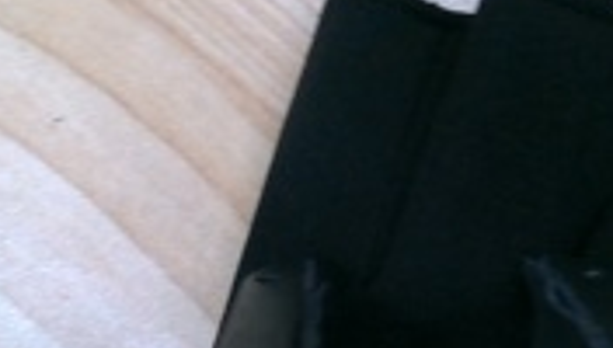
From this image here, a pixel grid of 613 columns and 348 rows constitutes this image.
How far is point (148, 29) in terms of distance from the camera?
0.118 m

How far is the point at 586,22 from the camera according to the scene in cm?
9.5

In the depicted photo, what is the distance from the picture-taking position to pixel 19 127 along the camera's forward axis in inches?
4.64

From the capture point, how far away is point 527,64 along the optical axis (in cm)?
9.3

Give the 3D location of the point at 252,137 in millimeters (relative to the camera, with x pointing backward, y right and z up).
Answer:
(-116, -8, 5)

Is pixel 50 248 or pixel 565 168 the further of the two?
pixel 50 248

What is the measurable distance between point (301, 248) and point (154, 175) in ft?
0.105

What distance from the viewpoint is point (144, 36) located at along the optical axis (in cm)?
11.8

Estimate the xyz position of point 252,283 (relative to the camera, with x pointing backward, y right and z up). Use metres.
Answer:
(-0.092, -0.006, -0.014)

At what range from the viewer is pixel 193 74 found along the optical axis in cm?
11.7

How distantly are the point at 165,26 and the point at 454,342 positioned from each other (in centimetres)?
6.4

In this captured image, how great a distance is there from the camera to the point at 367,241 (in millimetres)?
95

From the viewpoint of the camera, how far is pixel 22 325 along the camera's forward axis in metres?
0.115

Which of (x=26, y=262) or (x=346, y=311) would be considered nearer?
(x=346, y=311)

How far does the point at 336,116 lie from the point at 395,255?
0.019 m

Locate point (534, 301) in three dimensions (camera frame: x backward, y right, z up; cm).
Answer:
(-8.9, 2.8, -1.5)

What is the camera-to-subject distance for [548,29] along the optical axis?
9.4cm

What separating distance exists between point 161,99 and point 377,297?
4.6cm

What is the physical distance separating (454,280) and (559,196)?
0.017m
